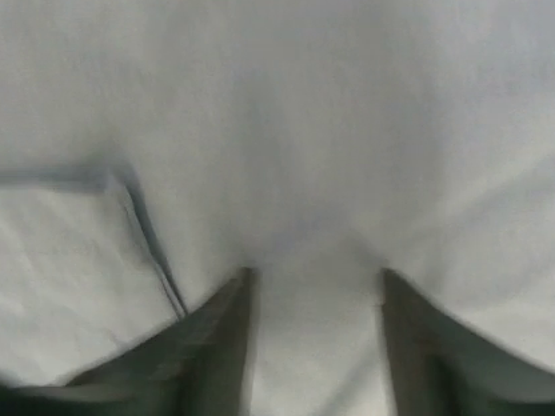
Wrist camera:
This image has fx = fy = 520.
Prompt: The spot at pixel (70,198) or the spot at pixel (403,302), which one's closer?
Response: the spot at pixel (403,302)

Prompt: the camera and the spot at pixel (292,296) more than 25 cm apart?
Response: no

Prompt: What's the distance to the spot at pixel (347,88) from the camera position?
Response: approx. 13.4 cm

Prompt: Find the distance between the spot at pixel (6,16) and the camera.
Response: approx. 13.5 cm

